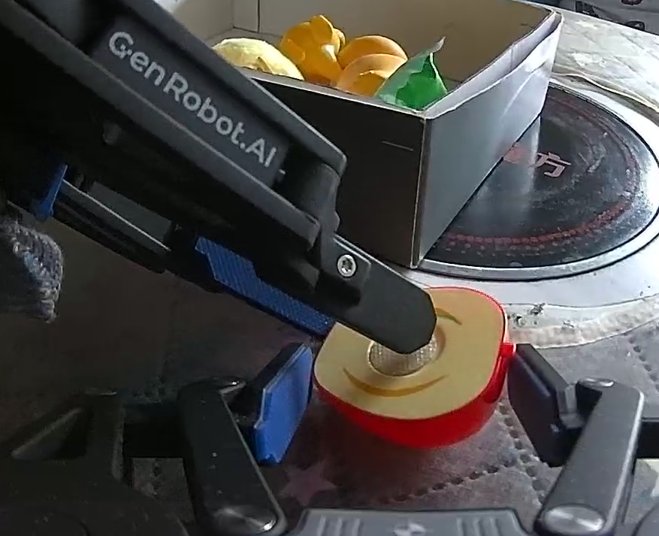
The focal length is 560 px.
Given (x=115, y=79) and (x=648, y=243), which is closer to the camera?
(x=115, y=79)

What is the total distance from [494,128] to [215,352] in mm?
166

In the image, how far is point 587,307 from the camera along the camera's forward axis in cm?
20.5

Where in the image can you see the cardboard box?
[470,152]

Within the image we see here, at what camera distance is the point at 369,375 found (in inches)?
5.94

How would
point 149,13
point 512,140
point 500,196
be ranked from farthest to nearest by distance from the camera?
point 512,140, point 500,196, point 149,13

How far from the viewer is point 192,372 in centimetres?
19.2

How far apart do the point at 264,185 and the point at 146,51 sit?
1.18 inches

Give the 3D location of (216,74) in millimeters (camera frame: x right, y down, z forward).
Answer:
(-19, -30, 85)

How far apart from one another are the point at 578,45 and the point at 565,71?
80 millimetres

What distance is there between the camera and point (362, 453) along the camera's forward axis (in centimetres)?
16.5

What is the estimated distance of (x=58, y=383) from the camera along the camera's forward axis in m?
0.188

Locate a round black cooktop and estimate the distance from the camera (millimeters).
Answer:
(590, 190), 266 millimeters

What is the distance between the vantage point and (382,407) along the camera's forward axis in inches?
5.45

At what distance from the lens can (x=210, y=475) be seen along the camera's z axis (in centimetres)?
7.0

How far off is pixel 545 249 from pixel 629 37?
374 mm

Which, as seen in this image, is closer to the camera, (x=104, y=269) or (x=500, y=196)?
(x=104, y=269)

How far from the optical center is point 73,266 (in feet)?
0.781

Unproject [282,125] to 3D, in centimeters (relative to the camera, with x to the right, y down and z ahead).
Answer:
(-0.8, -2.4, 9.3)
